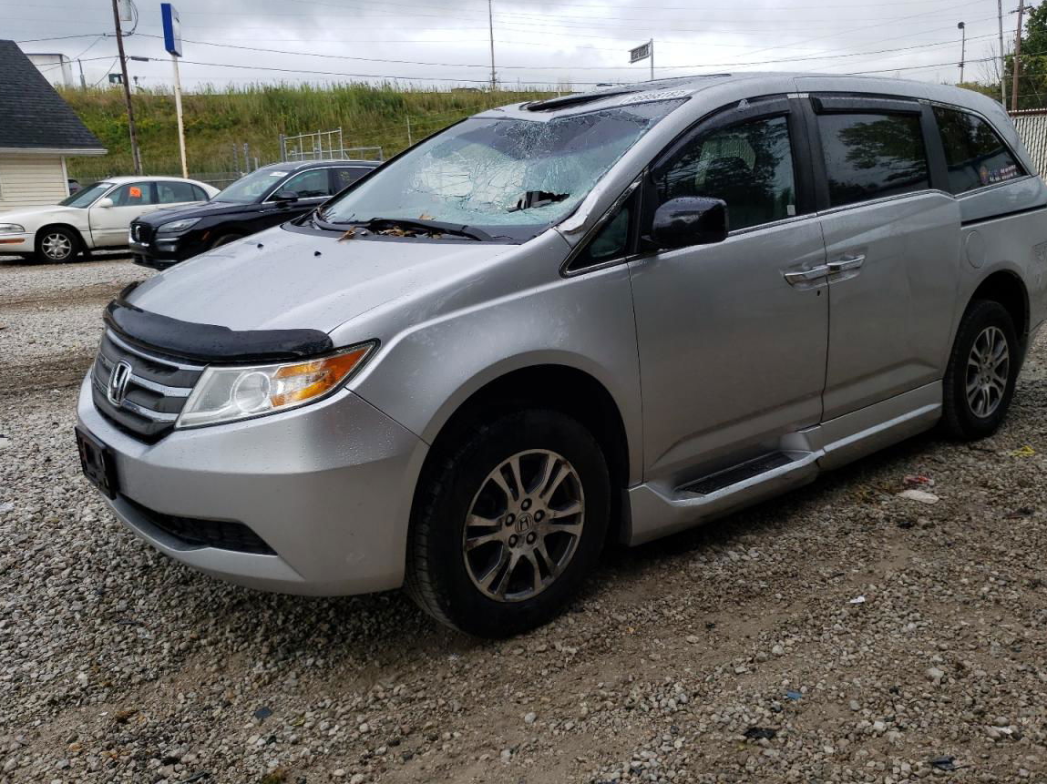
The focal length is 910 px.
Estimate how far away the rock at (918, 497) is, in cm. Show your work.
Edges: (901, 492), (938, 500)
Real span ≈ 17.6 cm
Span in pixels = √((938 − 901)² + (500 − 492)²) = 38 px
Distance = focal length × real span / span in pixels = 910 × 17.6 / 38 = 421.5 cm
